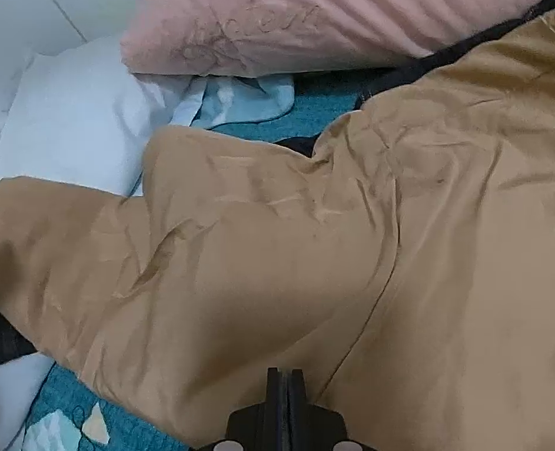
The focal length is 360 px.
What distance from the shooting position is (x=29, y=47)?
0.486m

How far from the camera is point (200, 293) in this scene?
0.484ft

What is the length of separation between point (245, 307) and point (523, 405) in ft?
0.382

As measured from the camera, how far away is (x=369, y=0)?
0.199 metres

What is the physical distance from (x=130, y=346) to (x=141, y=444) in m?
0.062

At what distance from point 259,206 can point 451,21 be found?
17.2 cm

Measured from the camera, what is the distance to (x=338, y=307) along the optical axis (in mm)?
136

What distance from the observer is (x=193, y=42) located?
275 mm

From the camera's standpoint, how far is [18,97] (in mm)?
409

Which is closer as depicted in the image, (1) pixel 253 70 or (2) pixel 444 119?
(2) pixel 444 119

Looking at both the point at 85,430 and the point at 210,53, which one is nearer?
the point at 85,430

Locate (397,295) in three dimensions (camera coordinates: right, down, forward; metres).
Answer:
(0.046, 0.026, 0.130)

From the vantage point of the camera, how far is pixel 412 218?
0.474 ft

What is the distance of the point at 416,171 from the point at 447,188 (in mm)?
16

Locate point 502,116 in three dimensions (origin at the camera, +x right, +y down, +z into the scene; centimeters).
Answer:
(11.7, -6.3, 15.9)

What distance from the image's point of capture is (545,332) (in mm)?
108

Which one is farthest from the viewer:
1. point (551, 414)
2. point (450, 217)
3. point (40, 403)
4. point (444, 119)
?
point (40, 403)

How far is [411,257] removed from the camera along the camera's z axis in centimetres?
13.6

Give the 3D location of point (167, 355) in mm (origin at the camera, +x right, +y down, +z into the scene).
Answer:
(-48, 55, 144)

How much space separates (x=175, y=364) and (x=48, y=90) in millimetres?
403

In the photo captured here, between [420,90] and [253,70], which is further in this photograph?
[253,70]

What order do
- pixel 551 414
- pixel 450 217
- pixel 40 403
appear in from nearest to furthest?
pixel 551 414
pixel 450 217
pixel 40 403
